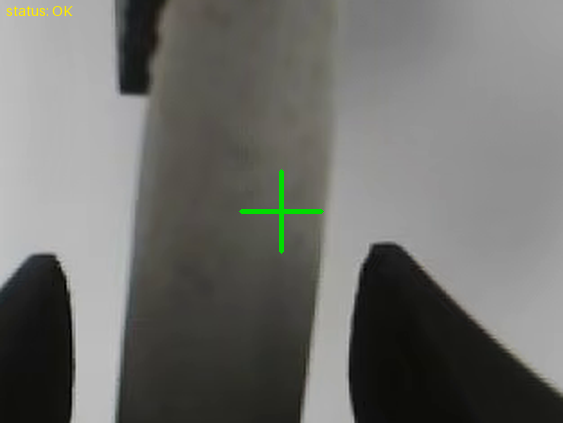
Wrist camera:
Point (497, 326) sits 297 millimetres from the camera.
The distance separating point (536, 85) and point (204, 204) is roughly 180 millimetres.
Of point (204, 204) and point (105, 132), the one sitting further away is point (105, 132).
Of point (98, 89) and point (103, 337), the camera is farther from point (103, 337).
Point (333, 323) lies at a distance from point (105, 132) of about 99 millimetres.
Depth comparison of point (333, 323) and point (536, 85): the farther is point (333, 323).
